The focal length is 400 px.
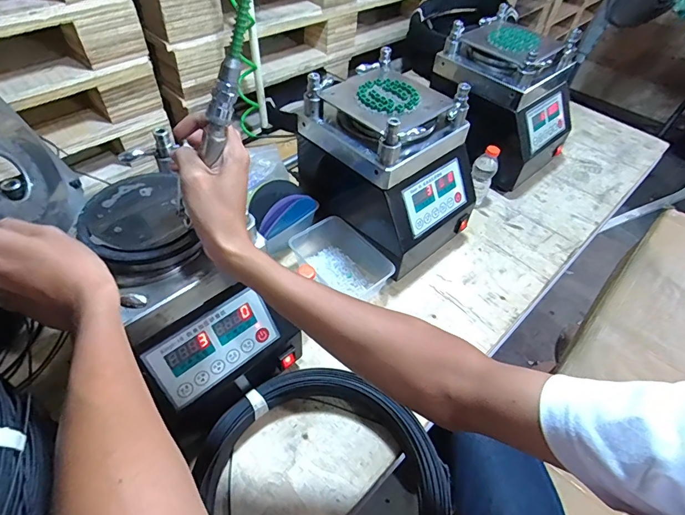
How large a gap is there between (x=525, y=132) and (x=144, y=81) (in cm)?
83.6

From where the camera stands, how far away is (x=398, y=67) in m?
1.459

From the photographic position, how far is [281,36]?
50.88 inches

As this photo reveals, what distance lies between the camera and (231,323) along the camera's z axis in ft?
1.673

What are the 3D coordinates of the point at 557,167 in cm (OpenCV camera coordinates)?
(56.0, -23.3, 104.9)

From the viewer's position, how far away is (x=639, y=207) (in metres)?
2.247

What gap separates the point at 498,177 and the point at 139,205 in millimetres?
791

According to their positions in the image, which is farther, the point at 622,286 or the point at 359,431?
the point at 622,286

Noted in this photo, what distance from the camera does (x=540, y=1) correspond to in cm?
203.0

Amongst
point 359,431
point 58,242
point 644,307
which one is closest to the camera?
point 58,242

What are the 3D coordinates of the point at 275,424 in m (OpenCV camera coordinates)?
(-0.097, 0.242, 0.583)

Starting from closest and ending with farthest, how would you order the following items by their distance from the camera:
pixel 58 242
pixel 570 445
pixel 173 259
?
pixel 570 445
pixel 58 242
pixel 173 259

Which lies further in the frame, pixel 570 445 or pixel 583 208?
pixel 583 208

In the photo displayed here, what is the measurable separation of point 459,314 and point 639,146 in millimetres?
856

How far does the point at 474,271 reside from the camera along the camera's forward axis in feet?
2.646

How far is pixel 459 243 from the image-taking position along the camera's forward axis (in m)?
0.846

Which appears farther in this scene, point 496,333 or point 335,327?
point 496,333

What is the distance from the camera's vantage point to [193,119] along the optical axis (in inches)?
15.18

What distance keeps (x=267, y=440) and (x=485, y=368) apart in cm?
35.6

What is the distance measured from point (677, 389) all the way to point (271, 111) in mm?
1028

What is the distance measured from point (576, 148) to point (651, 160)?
21.8cm

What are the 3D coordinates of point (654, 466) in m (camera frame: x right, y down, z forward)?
(0.181, 0.121, 0.234)

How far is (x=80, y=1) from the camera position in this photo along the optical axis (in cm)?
72.4
